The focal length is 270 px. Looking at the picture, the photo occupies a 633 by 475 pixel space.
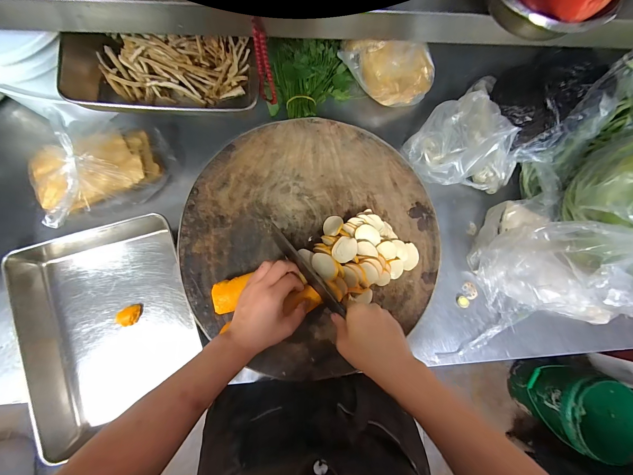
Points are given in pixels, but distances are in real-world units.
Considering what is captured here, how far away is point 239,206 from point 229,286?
0.14 metres

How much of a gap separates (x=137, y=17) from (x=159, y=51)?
25.1 cm

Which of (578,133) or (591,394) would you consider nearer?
(578,133)

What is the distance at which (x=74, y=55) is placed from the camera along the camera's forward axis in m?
0.40

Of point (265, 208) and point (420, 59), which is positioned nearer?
point (265, 208)

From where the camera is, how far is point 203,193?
48.4cm

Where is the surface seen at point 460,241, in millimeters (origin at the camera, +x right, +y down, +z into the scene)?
(321, 9, 612)

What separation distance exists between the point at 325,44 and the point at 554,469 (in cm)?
157.2

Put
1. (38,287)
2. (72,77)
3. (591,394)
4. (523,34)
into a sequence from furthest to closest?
(591,394) → (38,287) → (72,77) → (523,34)

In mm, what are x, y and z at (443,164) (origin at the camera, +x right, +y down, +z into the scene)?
(257, -148, 557)

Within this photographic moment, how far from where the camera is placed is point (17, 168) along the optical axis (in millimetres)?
551

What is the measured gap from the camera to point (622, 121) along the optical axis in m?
0.55

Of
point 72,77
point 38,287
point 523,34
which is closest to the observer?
point 523,34

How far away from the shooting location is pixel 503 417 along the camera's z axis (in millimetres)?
1268

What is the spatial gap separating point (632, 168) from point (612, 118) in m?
0.18

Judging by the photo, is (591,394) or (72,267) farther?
(591,394)

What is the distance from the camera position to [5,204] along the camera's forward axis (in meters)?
0.53

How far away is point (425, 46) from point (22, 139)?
844mm

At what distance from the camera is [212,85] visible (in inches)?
17.78

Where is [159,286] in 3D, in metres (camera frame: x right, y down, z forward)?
(-0.302, 0.094, 0.529)

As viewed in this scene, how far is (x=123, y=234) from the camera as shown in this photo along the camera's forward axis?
51.7 cm

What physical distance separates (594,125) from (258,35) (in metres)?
0.67

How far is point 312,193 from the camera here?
0.51m
